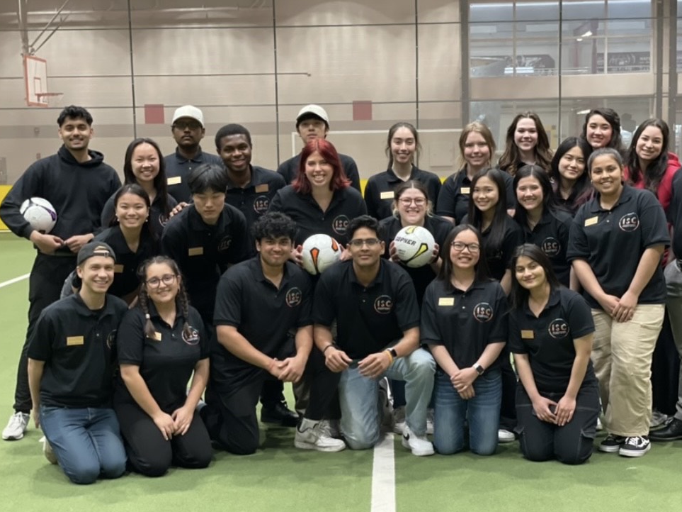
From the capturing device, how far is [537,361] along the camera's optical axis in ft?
18.2

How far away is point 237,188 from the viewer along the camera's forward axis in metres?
6.62

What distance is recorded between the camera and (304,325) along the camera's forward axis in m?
5.93

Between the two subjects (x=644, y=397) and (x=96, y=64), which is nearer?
(x=644, y=397)

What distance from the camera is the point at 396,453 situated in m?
5.71

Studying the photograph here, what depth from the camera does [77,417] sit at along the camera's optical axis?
17.7 feet

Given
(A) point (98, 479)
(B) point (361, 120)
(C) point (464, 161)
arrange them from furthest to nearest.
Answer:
(B) point (361, 120), (C) point (464, 161), (A) point (98, 479)

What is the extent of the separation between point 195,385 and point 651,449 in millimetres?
3093

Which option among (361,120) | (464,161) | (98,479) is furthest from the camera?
(361,120)

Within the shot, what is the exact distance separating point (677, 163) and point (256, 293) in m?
3.17

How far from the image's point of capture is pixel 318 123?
710cm

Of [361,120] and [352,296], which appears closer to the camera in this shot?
[352,296]

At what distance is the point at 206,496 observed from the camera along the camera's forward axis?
4959 millimetres

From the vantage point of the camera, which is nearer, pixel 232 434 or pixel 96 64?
pixel 232 434

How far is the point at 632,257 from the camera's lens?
5.46 meters

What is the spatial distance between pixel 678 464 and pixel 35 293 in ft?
15.2

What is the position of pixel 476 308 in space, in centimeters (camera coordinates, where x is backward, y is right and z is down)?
(-566, 92, 36)

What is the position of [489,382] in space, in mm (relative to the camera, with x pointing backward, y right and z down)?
(-5688, 1010, 862)

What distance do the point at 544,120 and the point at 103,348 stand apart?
70.9ft

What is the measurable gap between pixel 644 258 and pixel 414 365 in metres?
1.67

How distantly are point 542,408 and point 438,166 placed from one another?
1973 cm

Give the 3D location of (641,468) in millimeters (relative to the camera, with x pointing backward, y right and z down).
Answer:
(-5218, 1894, 1338)

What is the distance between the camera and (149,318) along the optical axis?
17.9 ft
